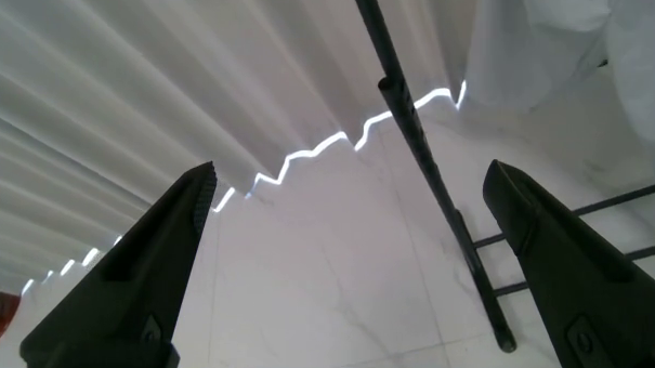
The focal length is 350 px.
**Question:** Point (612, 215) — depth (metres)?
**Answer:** 0.931 m

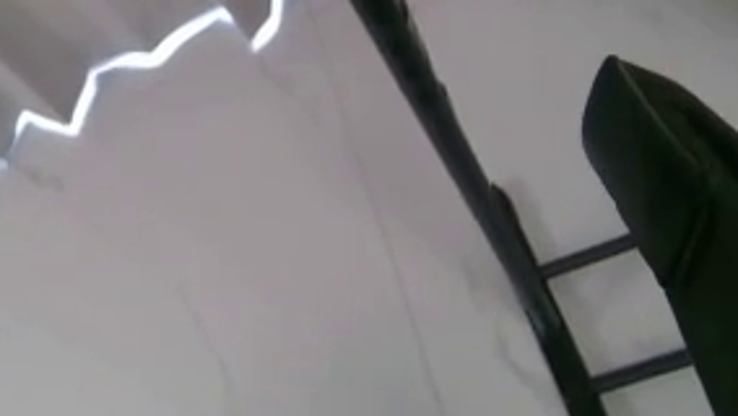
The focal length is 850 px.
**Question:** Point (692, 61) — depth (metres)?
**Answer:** 1.201 m

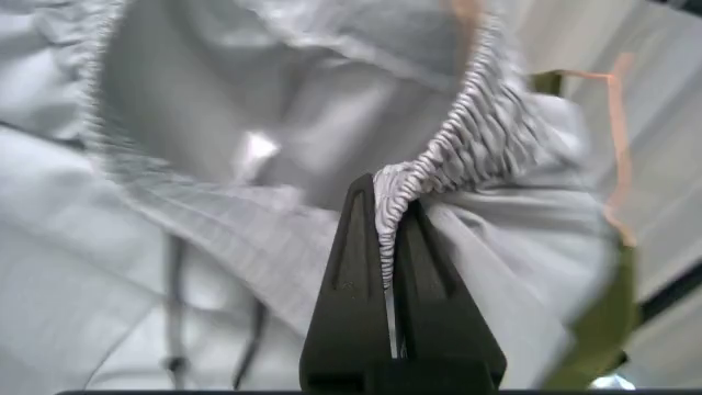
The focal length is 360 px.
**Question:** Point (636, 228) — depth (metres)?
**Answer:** 1.016 m

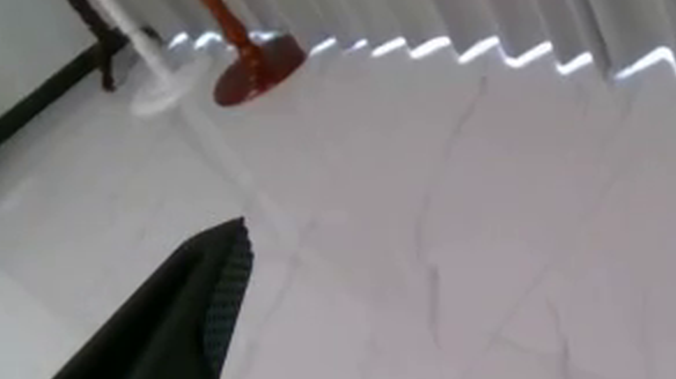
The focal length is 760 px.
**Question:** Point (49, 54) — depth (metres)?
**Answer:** 4.126 m

